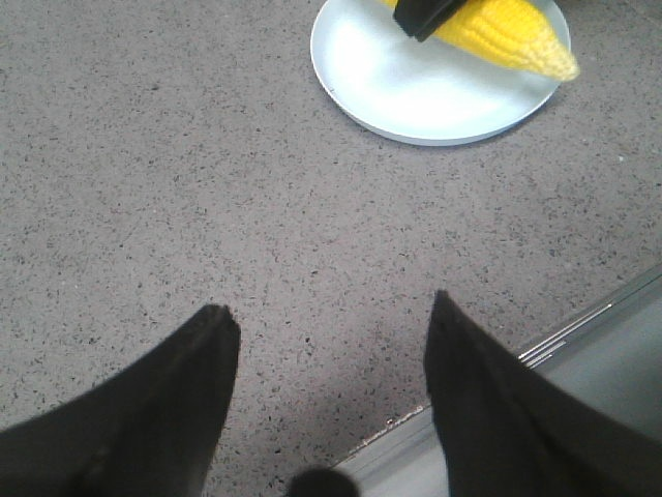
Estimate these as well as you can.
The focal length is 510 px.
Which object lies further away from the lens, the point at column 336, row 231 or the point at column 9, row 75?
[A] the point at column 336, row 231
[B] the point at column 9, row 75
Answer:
[B] the point at column 9, row 75
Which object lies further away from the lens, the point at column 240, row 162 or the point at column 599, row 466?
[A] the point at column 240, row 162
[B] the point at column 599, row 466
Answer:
[A] the point at column 240, row 162
